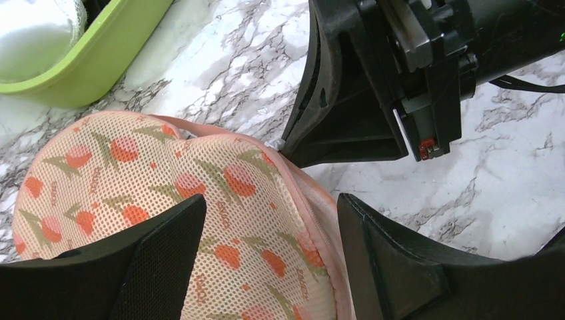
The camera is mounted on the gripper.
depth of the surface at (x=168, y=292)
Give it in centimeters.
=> approximately 10.1 cm
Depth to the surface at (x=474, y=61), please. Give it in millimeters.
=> approximately 102 mm
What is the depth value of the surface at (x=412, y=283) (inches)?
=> approximately 2.6 in
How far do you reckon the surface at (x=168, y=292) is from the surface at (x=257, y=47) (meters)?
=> approximately 0.304 m
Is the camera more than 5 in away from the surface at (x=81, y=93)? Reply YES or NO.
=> YES
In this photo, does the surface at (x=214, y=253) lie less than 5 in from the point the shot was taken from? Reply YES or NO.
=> NO
